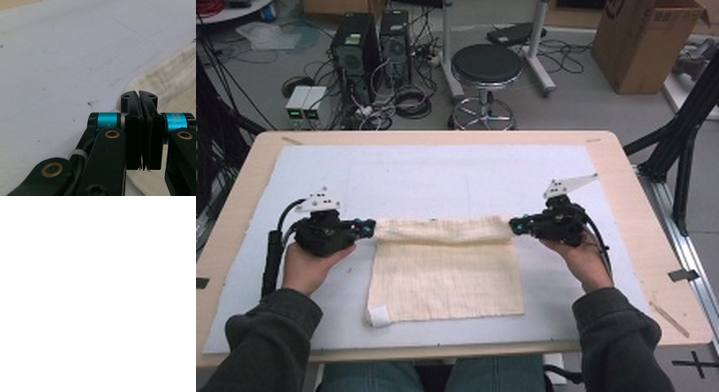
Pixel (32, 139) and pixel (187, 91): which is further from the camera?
pixel (187, 91)
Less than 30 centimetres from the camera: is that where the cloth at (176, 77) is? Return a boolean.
true
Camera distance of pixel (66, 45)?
about 27.5 centimetres
